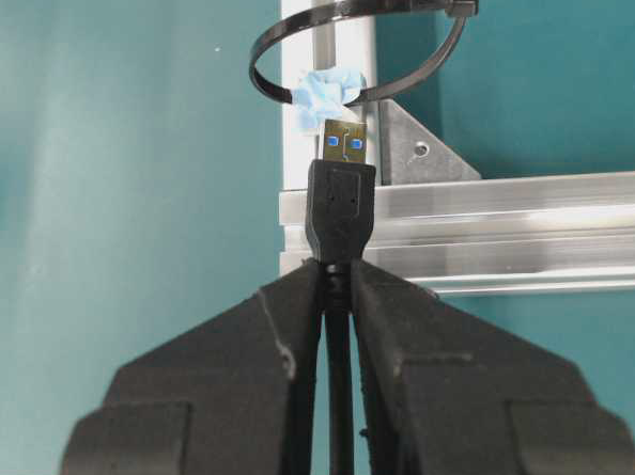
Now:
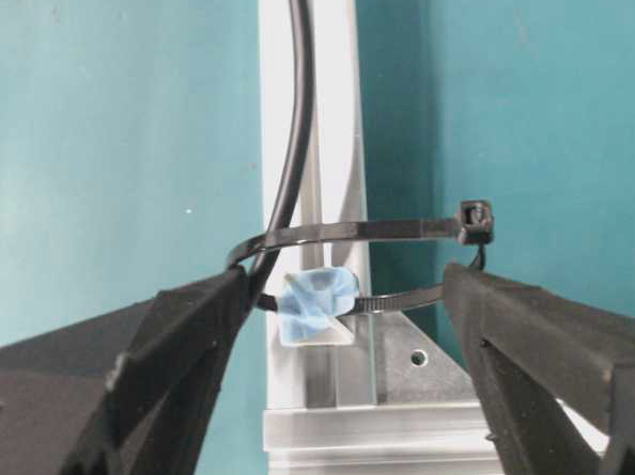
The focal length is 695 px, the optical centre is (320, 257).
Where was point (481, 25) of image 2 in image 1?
out of view
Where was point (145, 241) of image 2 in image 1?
[181, 76]
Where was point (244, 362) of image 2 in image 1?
[267, 176]
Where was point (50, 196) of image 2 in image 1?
[99, 41]
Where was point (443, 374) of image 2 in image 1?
[442, 163]
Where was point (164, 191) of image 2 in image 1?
[198, 33]
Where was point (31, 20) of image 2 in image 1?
out of view
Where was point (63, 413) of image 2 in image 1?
on the gripper
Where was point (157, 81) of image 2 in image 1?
out of view
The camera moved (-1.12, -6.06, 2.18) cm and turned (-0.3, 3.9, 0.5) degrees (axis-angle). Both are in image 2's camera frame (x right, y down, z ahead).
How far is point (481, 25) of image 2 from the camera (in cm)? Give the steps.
Match in image 1: out of view, so can't triangulate
Estimated depth ≈ 23.3 cm
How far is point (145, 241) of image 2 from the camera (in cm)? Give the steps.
Match in image 1: (181, 76)
Lens distortion: small
Corrected for the turn = (181, 76) rotated by (0.3, -3.9, -0.5) degrees = (129, 71)
Shift in y = 71 − 241 = -170 px
Pixels from centre = 71 − 257 = -186 px
Depth = (focal length × move down − pixels from centre × move ahead) / shift = (695 × (-6.06) − (-186) × 2.18) / (-170) = (-4211.7 − (-405.48)) / (-170) = -3806.22 / (-170) = 22.4 cm
